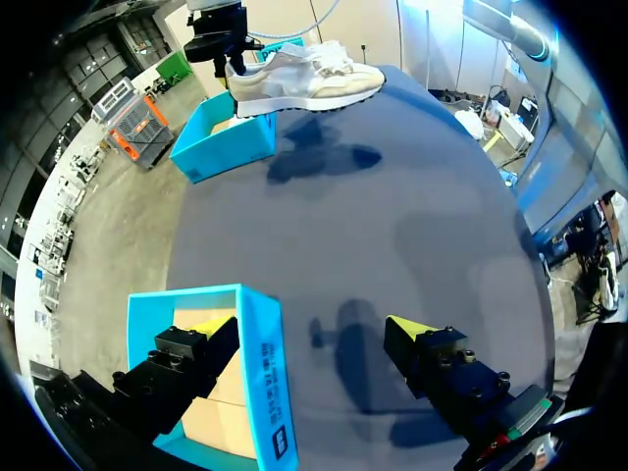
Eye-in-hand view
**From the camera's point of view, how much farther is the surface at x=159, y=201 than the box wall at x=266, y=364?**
165.5 centimetres

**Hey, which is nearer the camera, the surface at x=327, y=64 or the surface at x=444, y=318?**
The surface at x=327, y=64

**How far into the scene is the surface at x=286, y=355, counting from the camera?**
33.4 centimetres

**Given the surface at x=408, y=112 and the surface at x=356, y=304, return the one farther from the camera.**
The surface at x=408, y=112

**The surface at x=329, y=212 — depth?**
44.2 centimetres

